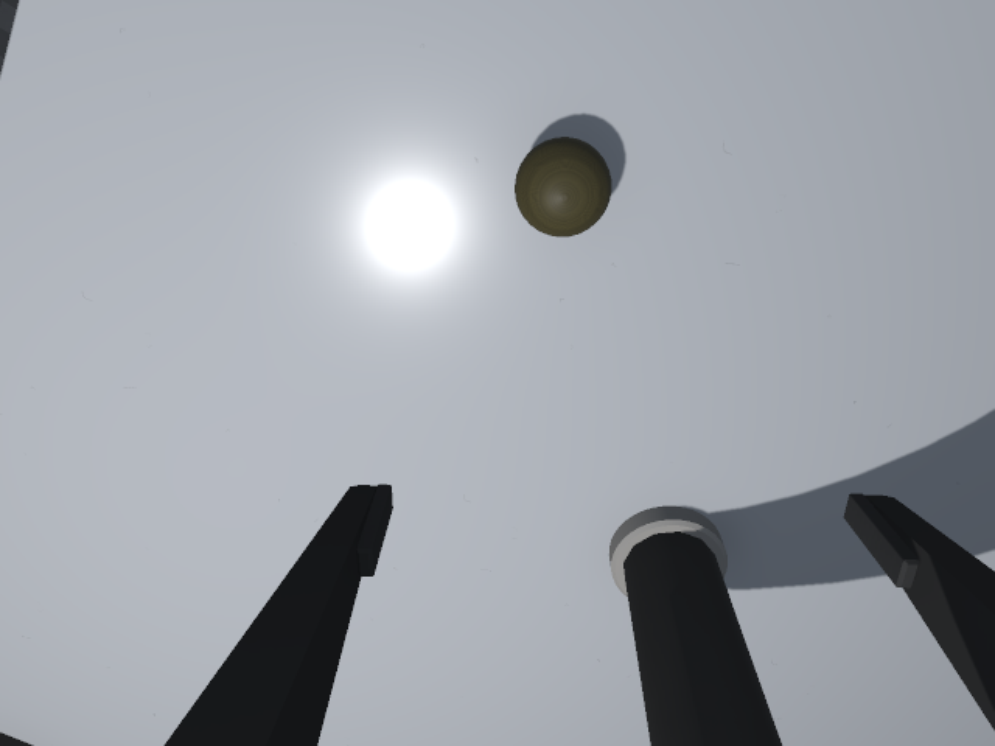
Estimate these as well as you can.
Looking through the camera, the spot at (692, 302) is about 454 millimeters away.
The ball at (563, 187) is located 284 millimeters from the end effector's fingertips.
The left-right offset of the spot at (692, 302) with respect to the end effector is 103 millimeters right.
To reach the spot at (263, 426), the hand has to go left.
